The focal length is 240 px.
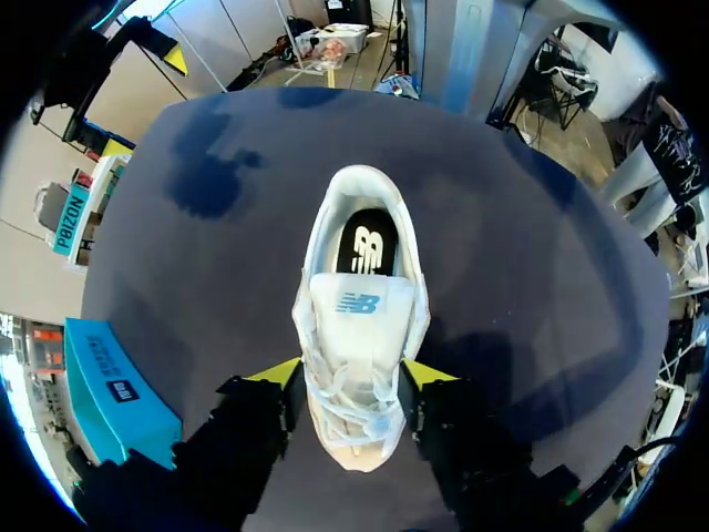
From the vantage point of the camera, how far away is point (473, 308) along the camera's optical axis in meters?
0.24

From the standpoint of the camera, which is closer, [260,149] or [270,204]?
[270,204]

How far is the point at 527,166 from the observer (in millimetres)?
258

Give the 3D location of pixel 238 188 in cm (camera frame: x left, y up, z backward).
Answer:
(17.4, 12.6, -31.1)

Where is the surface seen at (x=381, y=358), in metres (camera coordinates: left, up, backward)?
(-0.018, -0.054, -0.138)

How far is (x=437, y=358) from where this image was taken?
0.767ft

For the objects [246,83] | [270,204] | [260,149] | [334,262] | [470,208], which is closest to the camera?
[334,262]

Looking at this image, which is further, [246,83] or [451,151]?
[246,83]

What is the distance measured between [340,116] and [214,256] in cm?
28.7

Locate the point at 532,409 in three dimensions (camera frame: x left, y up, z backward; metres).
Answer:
(-0.236, -0.181, -0.199)

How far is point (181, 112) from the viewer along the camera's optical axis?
1.369 ft

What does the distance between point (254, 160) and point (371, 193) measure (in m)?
0.25

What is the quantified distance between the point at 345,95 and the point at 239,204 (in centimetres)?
25.6

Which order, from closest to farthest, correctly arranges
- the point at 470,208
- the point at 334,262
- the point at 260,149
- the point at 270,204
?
the point at 334,262
the point at 470,208
the point at 270,204
the point at 260,149

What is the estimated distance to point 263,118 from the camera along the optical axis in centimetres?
33.9

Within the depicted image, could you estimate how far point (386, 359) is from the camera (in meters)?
0.14

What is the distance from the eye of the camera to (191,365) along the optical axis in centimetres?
27.1

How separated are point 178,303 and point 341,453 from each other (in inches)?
12.37

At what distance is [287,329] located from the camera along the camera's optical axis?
10.32 inches

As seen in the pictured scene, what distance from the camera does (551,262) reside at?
0.23 meters

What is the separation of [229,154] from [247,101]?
6.23 inches

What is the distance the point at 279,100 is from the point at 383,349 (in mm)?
457
